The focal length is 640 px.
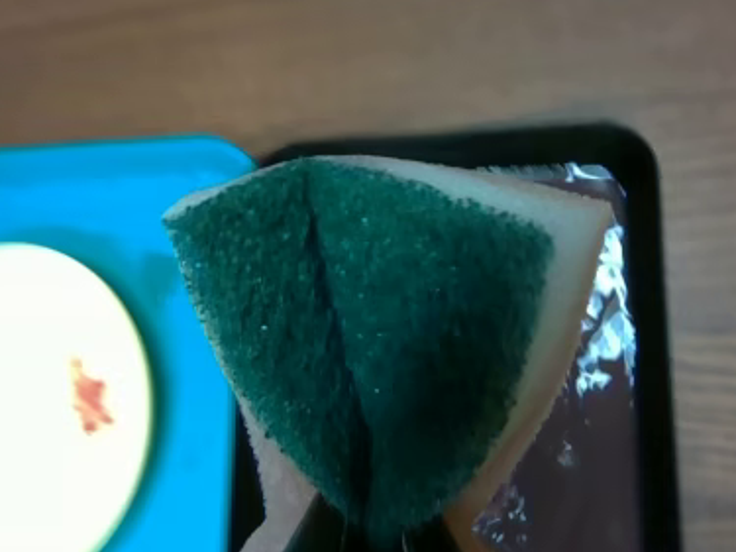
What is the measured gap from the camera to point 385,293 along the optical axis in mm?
84

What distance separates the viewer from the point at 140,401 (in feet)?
1.085

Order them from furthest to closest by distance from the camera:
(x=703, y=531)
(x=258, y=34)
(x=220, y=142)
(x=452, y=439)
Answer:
(x=258, y=34)
(x=220, y=142)
(x=703, y=531)
(x=452, y=439)

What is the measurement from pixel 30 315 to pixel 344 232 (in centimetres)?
33.5

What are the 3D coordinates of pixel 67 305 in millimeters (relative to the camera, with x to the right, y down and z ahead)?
(-166, 16, 353)

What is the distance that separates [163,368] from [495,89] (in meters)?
0.228

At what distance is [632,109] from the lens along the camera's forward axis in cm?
31.5

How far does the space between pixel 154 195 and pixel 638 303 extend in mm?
262

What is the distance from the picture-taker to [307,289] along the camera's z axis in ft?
0.280

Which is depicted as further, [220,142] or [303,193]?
[220,142]

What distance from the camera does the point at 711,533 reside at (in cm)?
26.9

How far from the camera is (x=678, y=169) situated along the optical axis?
0.996ft

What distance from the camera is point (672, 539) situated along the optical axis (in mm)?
260

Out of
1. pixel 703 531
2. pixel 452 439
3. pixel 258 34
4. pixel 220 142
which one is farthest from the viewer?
pixel 258 34

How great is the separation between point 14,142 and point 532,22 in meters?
0.318

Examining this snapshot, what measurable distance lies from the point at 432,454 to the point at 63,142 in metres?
0.379

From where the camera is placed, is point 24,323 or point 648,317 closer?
point 648,317

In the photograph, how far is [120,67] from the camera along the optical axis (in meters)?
0.391

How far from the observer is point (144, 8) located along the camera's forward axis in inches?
15.60

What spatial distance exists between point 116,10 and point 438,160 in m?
0.238

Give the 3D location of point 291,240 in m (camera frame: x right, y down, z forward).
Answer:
(-0.010, -0.005, 0.086)

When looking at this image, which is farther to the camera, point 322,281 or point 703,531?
point 703,531

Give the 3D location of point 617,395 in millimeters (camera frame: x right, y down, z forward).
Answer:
(112, 54, 285)
